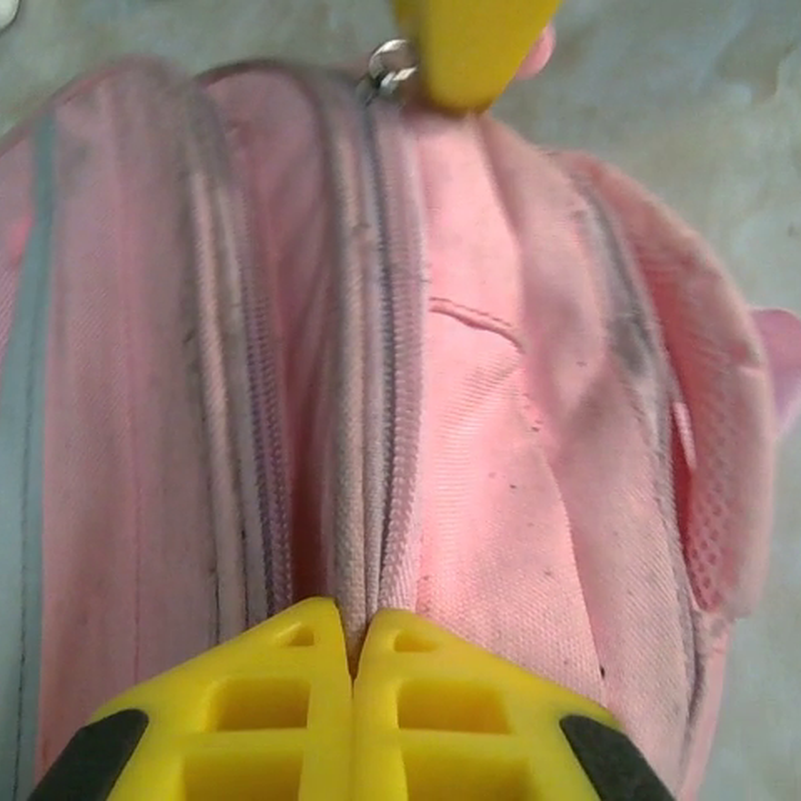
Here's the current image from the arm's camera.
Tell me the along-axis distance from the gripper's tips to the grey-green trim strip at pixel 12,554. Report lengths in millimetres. 51 mm
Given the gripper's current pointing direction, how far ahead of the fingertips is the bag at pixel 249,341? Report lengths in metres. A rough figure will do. 0.05 m
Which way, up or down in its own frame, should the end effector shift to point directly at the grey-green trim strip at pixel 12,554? down
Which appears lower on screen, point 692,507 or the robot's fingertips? the robot's fingertips
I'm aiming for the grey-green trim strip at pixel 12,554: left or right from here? left
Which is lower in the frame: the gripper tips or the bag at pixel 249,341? the gripper tips
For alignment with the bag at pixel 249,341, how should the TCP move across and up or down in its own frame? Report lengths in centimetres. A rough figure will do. left by 2 cm, then up by 3 cm
